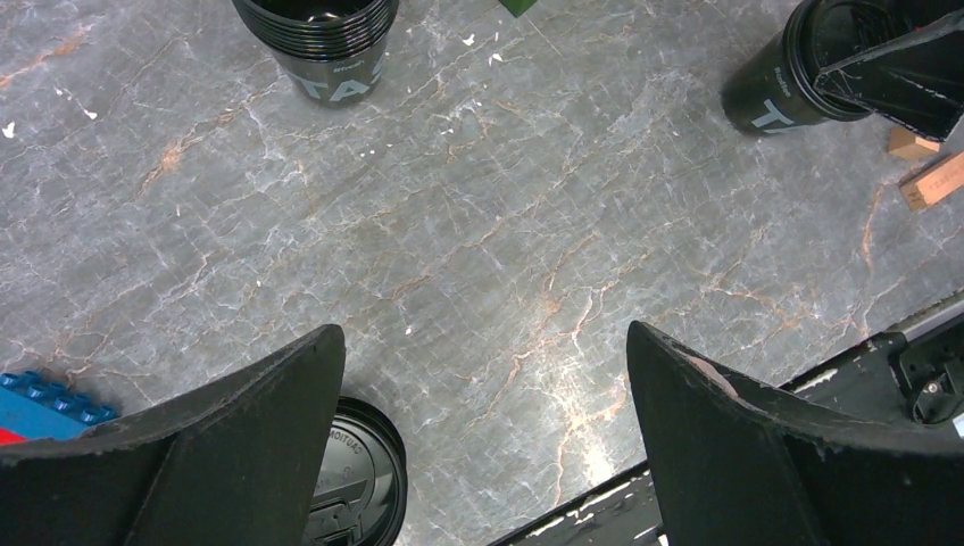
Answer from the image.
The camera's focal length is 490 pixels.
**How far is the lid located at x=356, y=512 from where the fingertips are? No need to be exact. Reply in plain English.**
Distance from the claw tips to the lid located at x=356, y=512 is estimated at 18 cm.

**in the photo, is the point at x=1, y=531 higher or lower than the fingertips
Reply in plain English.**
In the photo, the point at x=1, y=531 appears lower than the fingertips.

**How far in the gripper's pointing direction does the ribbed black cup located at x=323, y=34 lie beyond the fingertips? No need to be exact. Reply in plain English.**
Moving straight along its axis, the tool tip reaches the level of the ribbed black cup located at x=323, y=34 after 17 cm.

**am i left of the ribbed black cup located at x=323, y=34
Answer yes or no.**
No.

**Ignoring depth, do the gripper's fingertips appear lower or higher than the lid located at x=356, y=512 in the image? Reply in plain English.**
In the image, the gripper's fingertips appear higher than the lid located at x=356, y=512.

